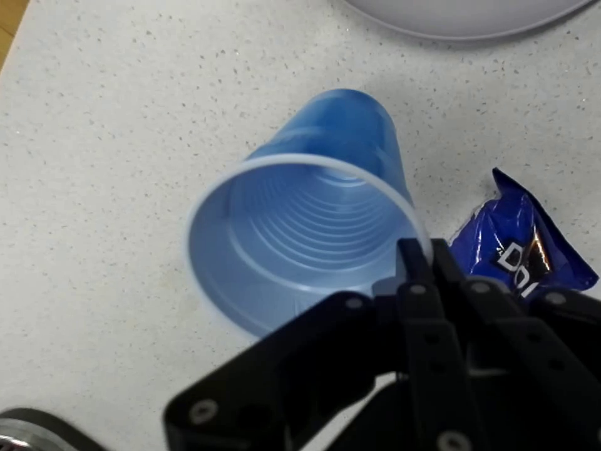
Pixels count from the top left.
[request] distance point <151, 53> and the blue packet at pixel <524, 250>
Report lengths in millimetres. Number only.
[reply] 292
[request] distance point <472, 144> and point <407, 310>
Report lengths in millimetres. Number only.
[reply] 244
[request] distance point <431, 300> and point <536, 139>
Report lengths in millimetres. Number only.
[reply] 250
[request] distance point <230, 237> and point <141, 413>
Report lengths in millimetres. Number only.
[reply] 417
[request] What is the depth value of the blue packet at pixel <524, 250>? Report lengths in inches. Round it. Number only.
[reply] 12
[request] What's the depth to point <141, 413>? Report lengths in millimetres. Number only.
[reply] 532
